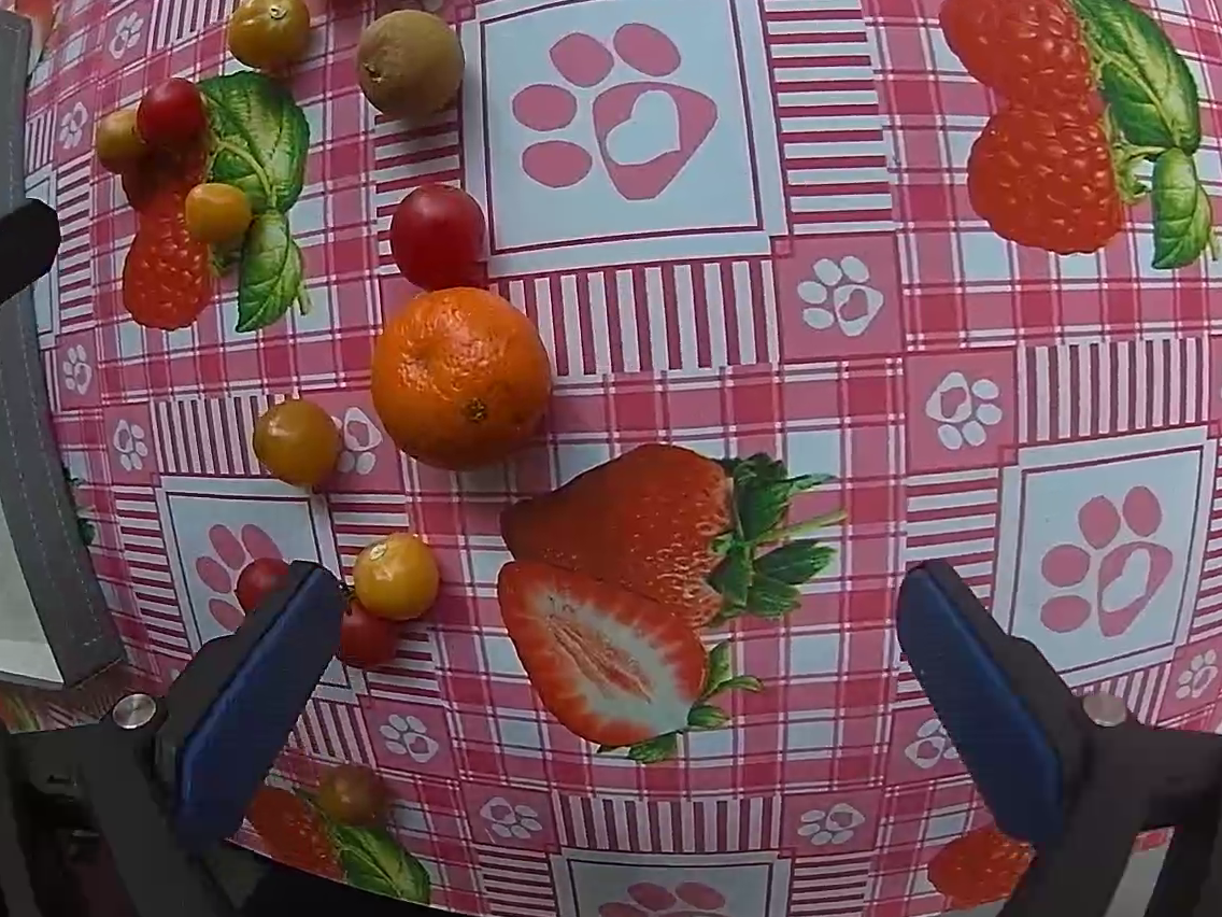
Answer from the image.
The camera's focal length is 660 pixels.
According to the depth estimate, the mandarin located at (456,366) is 0.13 m from the camera.
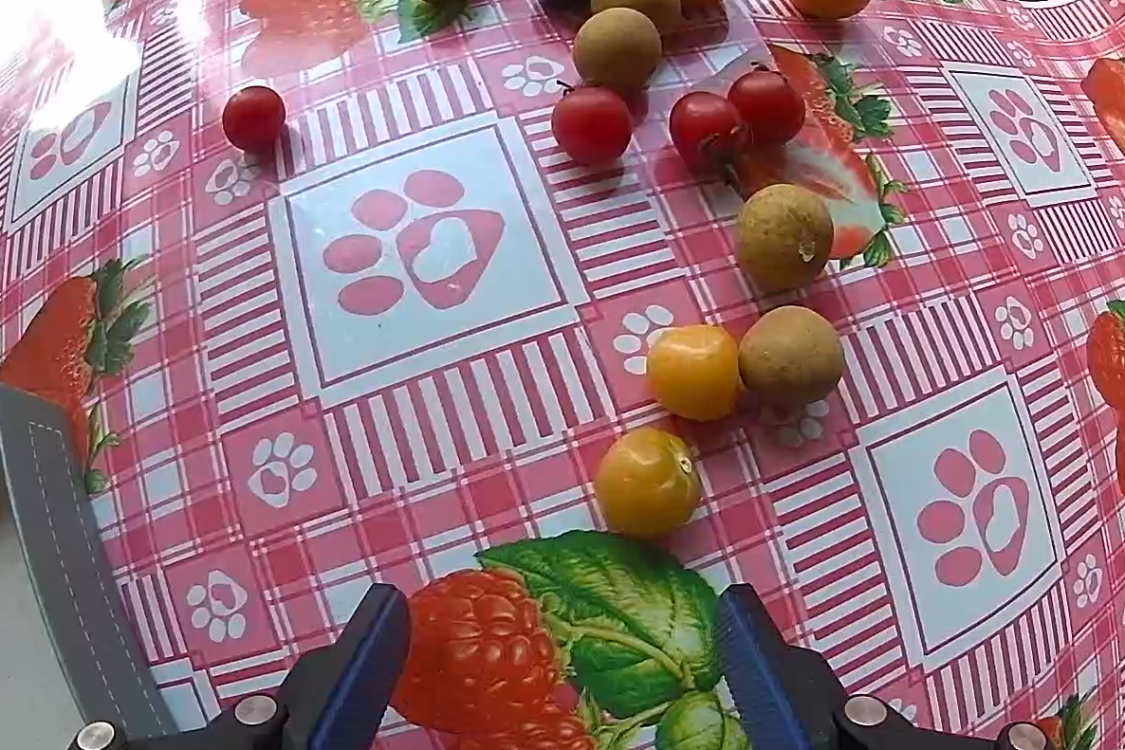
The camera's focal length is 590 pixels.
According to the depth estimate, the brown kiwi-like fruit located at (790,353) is 0.12 m from the camera.
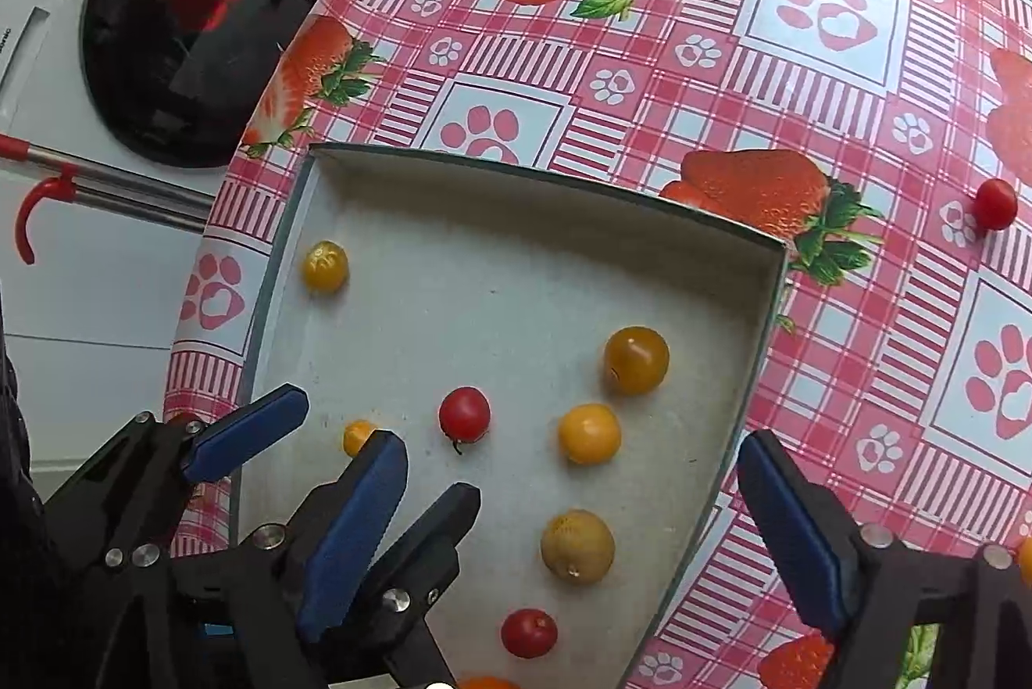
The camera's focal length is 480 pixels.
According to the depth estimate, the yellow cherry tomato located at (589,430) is 0.16 m from the camera.
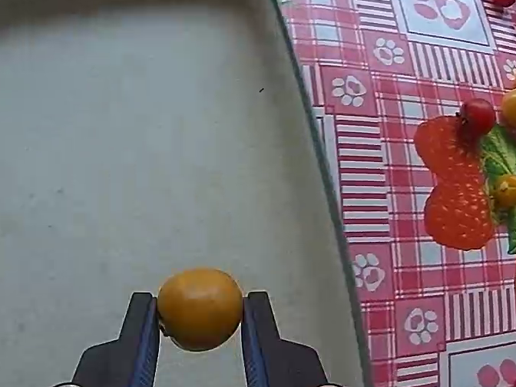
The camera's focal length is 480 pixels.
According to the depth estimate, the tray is 0.22 m from the camera.
